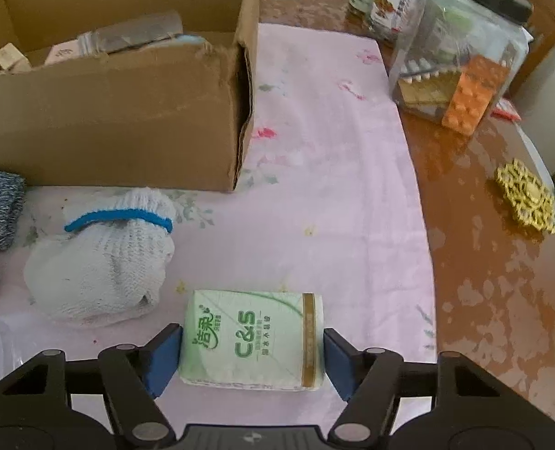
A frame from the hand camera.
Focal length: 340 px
(1) How far is the green-and-white tissue pack at x=252, y=340 from me, looking through this camera? Report lengths in inches. No need to be exact. Leave out the unit.
Solution: 5
(2) Which one is less deep in the scene, the box at x=80, y=123 or the bare brown bench at x=493, y=269?
Solution: box
(3) Which lies at the greater depth: the gold ornament at x=525, y=200 or the white sock roll at x=103, y=260?
Solution: gold ornament
(4) Estimate how far from the lens the point at x=207, y=118 is. Report lengths in inches. No need to be exact. Leave out the unit.
Solution: 6
(5) What's the depth to the point at x=58, y=296? Report lengths in inches. No need to be exact. Leave out the unit.
Solution: 5
(6) How far does the point at x=365, y=91 lie from the point of view of this shot? Report lengths in inches. No need to be exact. Leave out the unit.
Solution: 11
(7) What's the depth of the point at x=27, y=279 in this frame? Report lengths in inches. No need to be exact. Leave out the unit.
Solution: 6
(8) which of the point at x=283, y=182 and the point at x=16, y=385 does the camera see from farther away
Solution: point at x=283, y=182
